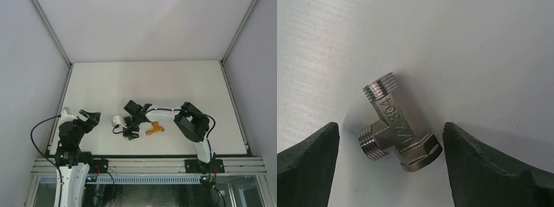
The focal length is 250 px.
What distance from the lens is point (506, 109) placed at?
15.3 cm

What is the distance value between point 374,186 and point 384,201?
1.2 cm

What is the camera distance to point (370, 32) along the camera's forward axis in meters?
0.146

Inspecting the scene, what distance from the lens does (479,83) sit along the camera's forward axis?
5.93 inches

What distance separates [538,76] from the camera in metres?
0.150

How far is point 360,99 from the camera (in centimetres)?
15.3

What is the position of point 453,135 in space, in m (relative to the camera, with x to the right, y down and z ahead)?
(0.019, 0.016, 0.129)

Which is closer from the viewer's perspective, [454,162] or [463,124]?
[454,162]

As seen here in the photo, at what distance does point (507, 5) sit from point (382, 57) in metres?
0.076

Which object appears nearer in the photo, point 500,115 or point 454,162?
point 454,162

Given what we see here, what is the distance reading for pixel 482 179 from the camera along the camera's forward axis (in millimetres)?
89

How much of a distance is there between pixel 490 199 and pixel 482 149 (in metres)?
0.025

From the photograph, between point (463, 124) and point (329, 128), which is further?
point (463, 124)

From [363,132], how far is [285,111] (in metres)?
0.056

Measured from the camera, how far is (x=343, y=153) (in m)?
0.159

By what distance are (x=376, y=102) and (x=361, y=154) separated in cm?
4.3

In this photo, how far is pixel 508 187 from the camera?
70mm

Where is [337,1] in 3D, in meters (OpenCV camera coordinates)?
(-0.046, -0.061, 0.142)

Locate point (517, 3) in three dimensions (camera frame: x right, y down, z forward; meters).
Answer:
(0.057, -0.056, 0.142)

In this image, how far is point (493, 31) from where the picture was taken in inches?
5.72

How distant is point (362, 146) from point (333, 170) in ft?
0.067
